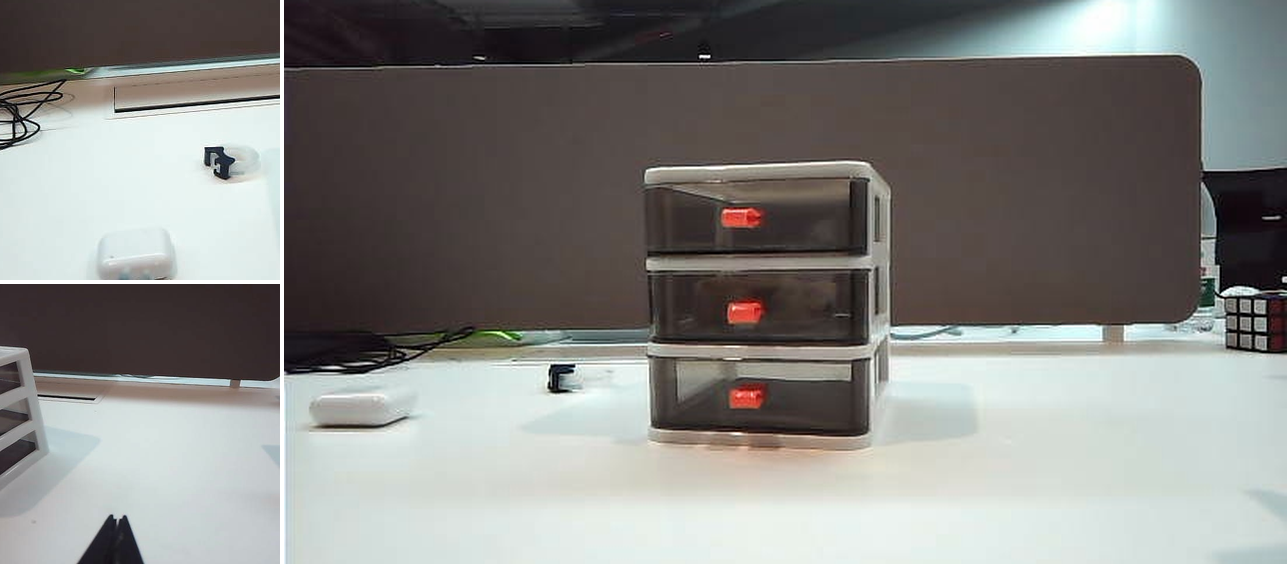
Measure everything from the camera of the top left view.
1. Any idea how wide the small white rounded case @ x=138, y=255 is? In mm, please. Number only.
38
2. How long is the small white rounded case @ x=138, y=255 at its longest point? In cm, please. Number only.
5.6
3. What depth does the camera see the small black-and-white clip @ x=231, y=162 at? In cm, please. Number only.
42.6
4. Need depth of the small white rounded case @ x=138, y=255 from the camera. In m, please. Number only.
0.308
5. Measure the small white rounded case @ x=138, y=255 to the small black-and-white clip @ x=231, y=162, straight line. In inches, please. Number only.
6.0
